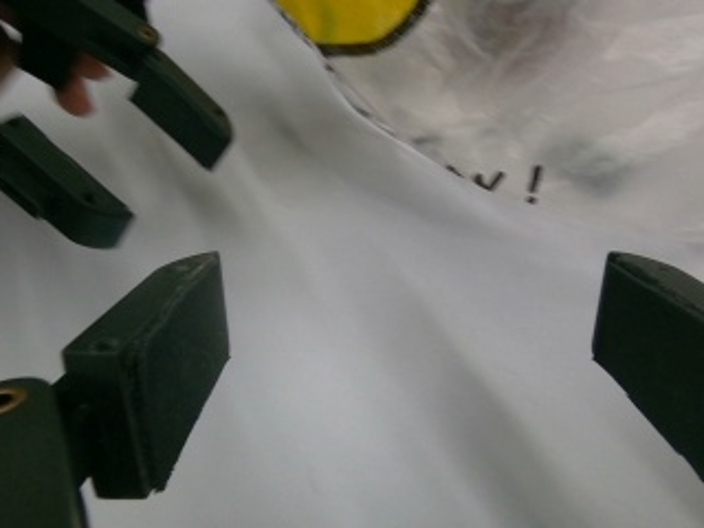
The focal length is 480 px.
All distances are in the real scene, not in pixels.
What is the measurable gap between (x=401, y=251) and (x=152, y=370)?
12.9 cm

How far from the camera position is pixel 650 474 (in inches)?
5.00

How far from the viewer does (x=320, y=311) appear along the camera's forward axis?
180mm

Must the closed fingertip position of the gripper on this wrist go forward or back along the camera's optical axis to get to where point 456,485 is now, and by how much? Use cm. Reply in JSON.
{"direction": "forward", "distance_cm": 2.5}

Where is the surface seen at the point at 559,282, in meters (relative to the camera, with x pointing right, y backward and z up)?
(0.074, -0.166, -0.007)

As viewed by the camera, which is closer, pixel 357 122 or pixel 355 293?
pixel 355 293

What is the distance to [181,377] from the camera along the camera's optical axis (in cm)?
7.8

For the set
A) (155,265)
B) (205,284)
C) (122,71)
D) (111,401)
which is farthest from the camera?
(155,265)

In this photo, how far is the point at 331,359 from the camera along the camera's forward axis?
0.550 ft

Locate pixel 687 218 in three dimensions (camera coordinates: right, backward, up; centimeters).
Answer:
(12.0, -16.2, 1.6)

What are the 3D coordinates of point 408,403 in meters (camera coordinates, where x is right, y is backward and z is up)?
(0.018, -0.153, -0.045)

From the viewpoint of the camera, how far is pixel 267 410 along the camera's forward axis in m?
0.16

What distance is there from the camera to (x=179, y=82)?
0.17 m

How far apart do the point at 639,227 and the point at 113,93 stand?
0.955 ft

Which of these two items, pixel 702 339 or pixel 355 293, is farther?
pixel 355 293

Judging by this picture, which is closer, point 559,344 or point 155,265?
point 559,344

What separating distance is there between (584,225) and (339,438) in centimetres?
11.9

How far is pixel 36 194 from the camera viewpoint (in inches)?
5.48

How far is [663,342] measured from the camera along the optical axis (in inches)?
3.01

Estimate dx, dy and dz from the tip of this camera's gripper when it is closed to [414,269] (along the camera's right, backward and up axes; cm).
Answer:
(0.8, -7.0, 0.4)

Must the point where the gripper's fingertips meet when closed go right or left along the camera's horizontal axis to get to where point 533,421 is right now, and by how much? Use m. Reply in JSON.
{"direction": "right", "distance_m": 0.039}

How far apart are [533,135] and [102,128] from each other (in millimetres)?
234

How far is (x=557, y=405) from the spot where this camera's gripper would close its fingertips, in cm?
6.7

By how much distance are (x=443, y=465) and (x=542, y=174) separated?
0.10 meters

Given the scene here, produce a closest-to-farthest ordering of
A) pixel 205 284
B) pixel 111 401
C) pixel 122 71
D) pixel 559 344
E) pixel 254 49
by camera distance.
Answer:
pixel 111 401
pixel 205 284
pixel 559 344
pixel 122 71
pixel 254 49

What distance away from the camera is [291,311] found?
0.599 ft

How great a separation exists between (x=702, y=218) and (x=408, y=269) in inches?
4.21
